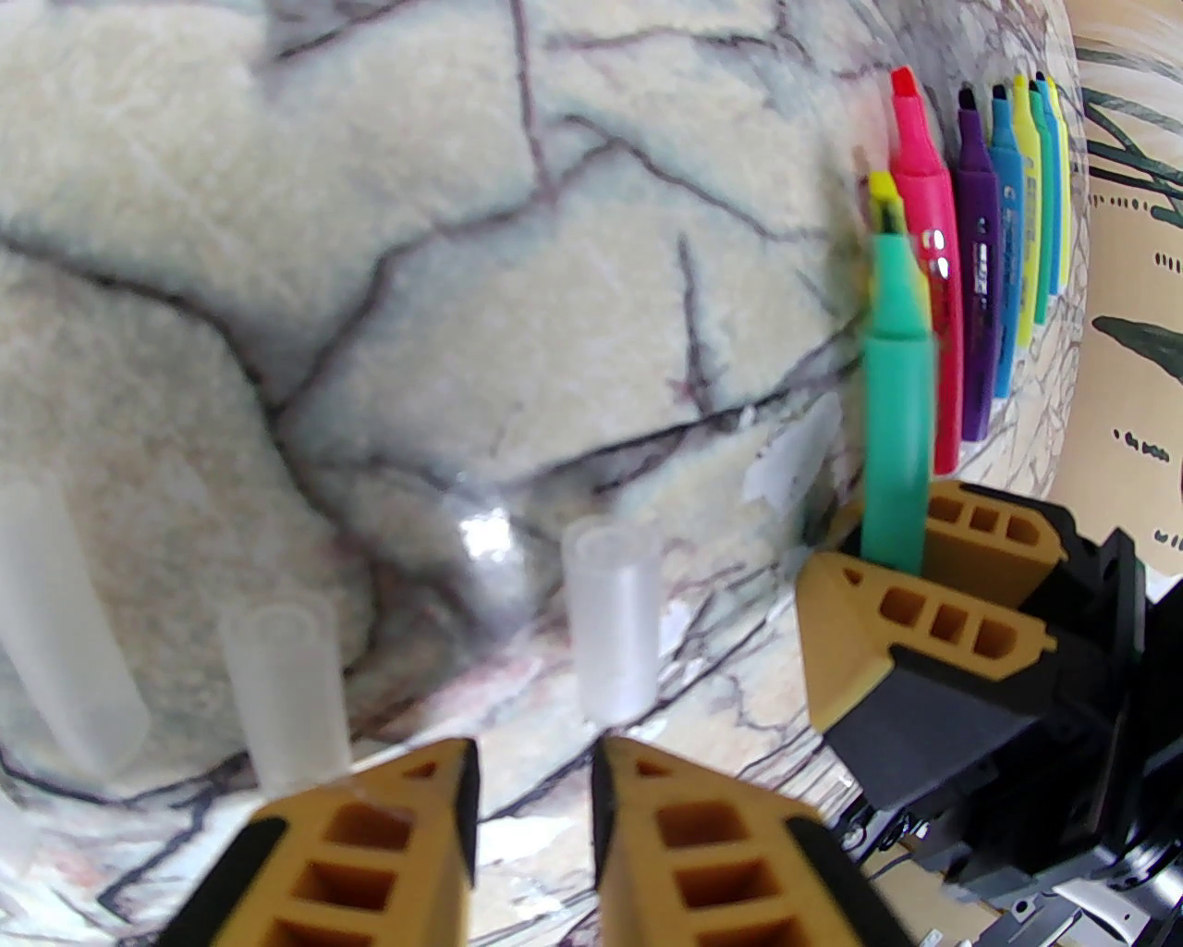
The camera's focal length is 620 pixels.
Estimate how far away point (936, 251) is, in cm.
11.7
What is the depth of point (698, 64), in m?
0.081
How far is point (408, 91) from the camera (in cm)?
6.2
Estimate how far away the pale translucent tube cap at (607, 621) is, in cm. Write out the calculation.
Physical size ≈ 1.5 cm
Edge pixels: (568, 621), (659, 621)
Size in the image = 659 − 568 = 91 px
Distance from the camera = focal length × physical size / size in the image = 620 × 1.5 / 91 = 10.2 cm
